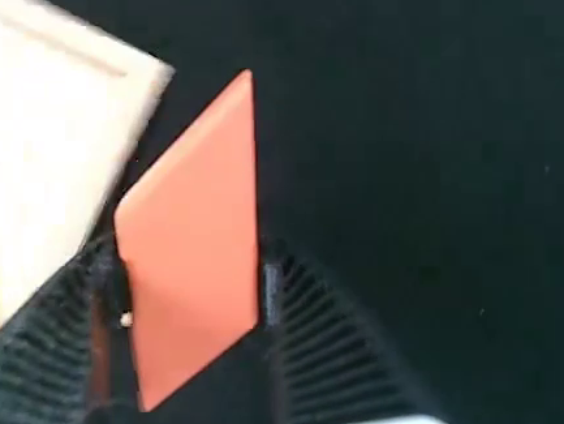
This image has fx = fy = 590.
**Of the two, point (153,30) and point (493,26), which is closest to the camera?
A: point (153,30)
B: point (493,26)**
A

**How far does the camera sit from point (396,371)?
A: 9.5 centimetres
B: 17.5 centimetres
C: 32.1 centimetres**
A

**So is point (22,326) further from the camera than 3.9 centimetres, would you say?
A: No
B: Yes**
B

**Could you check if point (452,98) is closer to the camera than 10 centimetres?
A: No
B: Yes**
A

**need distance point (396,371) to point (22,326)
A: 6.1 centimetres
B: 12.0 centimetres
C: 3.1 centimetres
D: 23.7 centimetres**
A

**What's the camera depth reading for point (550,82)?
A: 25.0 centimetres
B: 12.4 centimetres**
A

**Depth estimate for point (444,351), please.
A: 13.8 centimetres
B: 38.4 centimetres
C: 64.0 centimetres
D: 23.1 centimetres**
D

